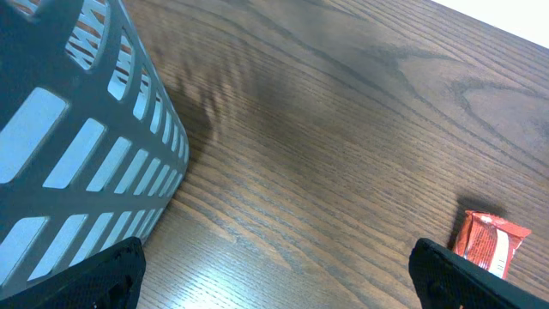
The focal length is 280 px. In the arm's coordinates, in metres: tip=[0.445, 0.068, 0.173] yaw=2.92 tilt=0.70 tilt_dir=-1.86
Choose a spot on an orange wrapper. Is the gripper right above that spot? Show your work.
Orange wrapper: pixel (491, 237)
Spot straight below the gripper: (263, 235)
Gap right in the image ≈ 0.200 m
Gap up in the image ≈ 0.000 m
Image right, in the arm's axes = (cos(yaw), sin(yaw)) = (cos(2.92), sin(2.92)) = (-0.976, 0.220)
Image up, in the arm's axes = (-sin(yaw), cos(yaw)) = (-0.220, -0.976)
Move = gap right · image right + gap up · image up = 0.200 · (-0.976, 0.220) + 0.000 · (-0.220, -0.976) = (-0.195, 0.044) m
Target = tip + move = (0.445, 0.068) + (-0.195, 0.044) = (0.250, 0.112) m
Length of the move = √((-0.195)² + 0.044²) = 0.200 m
Lined up (within 0.02 m)? 0.200 ≥ 0.02, so no
